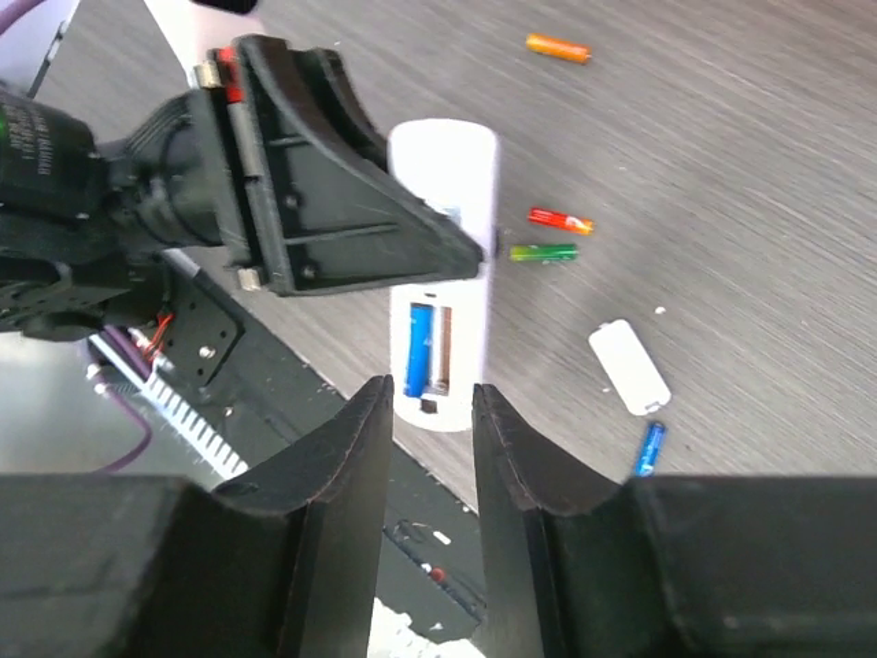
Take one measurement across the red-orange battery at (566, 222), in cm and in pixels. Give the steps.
Physical span ≈ 4.2 cm
Endpoints: (530, 214), (592, 228)
Span in pixels = √((592 − 530)² + (228 − 214)²) = 64 px
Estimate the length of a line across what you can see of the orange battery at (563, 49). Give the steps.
Physical span ≈ 4.4 cm
Endpoints: (526, 40), (590, 56)
Span in pixels = √((590 − 526)² + (56 − 40)²) = 66 px
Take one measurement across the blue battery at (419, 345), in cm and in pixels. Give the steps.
Physical span ≈ 4.4 cm
Endpoints: (415, 397), (423, 304)
Span in pixels = √((423 − 415)² + (397 − 304)²) = 93 px
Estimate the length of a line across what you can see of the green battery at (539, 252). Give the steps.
Physical span ≈ 4.4 cm
Endpoints: (510, 252), (577, 252)
Span in pixels = 577 − 510 = 67 px
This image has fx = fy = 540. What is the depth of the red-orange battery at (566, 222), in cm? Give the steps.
Depth = focal length × physical span / span in pixels = 540 × 4.2 / 64 = 35.4 cm
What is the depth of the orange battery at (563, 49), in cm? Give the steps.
Depth = focal length × physical span / span in pixels = 540 × 4.4 / 66 = 36.0 cm
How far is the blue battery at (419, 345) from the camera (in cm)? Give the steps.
Depth = focal length × physical span / span in pixels = 540 × 4.4 / 93 = 25.5 cm
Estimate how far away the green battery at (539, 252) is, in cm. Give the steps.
Depth = focal length × physical span / span in pixels = 540 × 4.4 / 67 = 35.5 cm
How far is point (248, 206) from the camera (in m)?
0.219
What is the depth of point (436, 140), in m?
0.210
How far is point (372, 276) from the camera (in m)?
0.226
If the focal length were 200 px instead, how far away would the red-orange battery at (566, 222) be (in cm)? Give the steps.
Depth = focal length × physical span / span in pixels = 200 × 4.2 / 64 = 13.1 cm
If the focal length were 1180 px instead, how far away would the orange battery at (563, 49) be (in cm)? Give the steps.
Depth = focal length × physical span / span in pixels = 1180 × 4.4 / 66 = 78.7 cm
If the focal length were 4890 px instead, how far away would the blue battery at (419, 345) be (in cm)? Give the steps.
Depth = focal length × physical span / span in pixels = 4890 × 4.4 / 93 = 231.4 cm
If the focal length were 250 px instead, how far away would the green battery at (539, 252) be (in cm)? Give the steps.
Depth = focal length × physical span / span in pixels = 250 × 4.4 / 67 = 16.4 cm
